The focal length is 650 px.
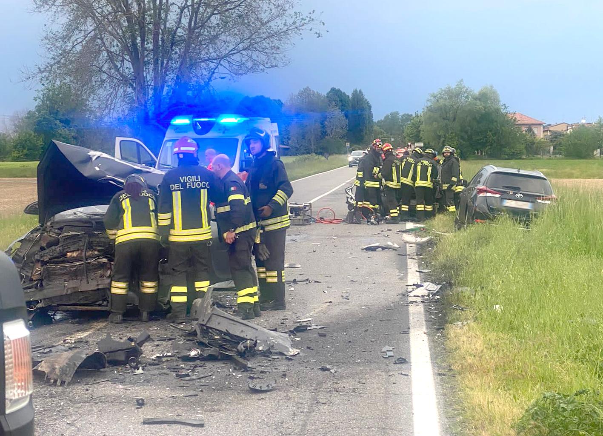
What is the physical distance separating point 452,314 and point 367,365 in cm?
168

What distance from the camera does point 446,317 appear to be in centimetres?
681

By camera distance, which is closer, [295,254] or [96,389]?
[96,389]

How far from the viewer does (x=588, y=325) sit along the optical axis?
18.1ft

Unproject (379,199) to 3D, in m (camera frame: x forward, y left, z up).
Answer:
(16.25, -1.95, 0.47)

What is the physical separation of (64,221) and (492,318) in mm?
4555

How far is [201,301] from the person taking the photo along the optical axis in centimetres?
651

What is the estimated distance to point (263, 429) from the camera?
410 cm

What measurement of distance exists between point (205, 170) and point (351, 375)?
2.90m

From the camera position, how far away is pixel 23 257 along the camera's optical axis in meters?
6.83

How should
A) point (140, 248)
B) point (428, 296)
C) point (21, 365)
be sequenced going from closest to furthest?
point (21, 365), point (140, 248), point (428, 296)

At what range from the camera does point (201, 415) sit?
434cm

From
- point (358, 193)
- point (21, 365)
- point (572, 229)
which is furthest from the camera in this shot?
point (358, 193)

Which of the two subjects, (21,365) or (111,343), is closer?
(21,365)

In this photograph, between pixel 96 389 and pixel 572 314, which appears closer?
pixel 96 389

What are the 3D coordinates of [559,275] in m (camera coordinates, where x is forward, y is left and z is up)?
(7.28, -2.90, -0.64)

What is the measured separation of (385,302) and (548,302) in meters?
2.03

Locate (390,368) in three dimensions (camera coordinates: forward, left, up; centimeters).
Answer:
(530, -72, -123)

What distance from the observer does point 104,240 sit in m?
6.94

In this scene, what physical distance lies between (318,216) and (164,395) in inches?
487

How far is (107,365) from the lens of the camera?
211 inches

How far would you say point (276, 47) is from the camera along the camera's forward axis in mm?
20656

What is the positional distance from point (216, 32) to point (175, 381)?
1691cm
